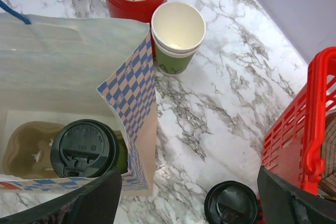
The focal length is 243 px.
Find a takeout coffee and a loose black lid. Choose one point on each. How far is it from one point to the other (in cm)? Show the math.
Takeout coffee: pixel (84, 148), depth ≈ 31.5 cm
Loose black lid: pixel (231, 207), depth ≈ 42.9 cm
Difference across the image ≈ 23.2 cm
Depth difference = 42.9 − 31.5 = 11.4 cm
Distance = √(difference across the image² + depth difference²) = √(23.2² + 11.4²) = 25.8 cm
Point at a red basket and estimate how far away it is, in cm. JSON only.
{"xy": [295, 137], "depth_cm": 32.2}
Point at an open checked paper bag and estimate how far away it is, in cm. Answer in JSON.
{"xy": [132, 94], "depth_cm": 26.6}
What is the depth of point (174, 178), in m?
0.456
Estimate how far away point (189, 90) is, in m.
0.504
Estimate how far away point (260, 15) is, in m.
0.577
